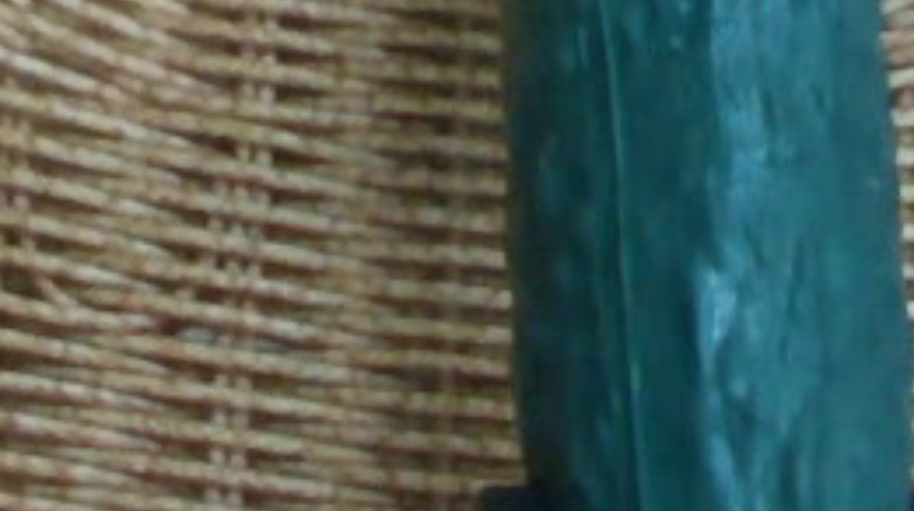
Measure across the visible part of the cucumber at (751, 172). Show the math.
Physical span ~ 3.0 cm
Endpoints: (512, 188), (893, 163)
Apparent span = sqrt((893 - 512)**2 + (188 - 163)**2) = 382 px
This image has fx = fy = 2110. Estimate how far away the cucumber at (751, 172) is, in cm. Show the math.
Depth = focal length * physical span / apparent span = 2110 * 3.0 / 382 = 16.6 cm
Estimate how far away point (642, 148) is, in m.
0.161
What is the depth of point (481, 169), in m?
0.290
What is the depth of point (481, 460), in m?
0.283
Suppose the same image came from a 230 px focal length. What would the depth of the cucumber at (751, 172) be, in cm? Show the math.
Depth = focal length * physical span / apparent span = 230 * 3.0 / 382 = 1.8 cm
